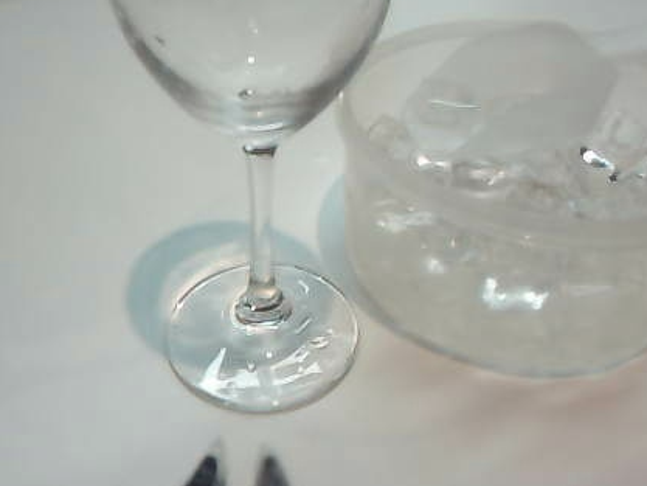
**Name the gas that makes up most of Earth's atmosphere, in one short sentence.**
Nitrogen makes up most of Earth's atmosphere.

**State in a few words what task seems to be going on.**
Possibly putting ice in a glass

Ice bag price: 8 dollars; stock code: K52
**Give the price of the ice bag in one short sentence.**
The ice bag costs 8 dollars.

**How far is the ice cubes at (543, 176) from my fingertips? (in millimeters)**
254

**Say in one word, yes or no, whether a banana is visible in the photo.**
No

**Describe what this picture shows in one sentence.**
A clear stemmed glass stands on a white surface beside a clear round container holding what look like ice cubes, with two dark gripper tips at the bottom edge.

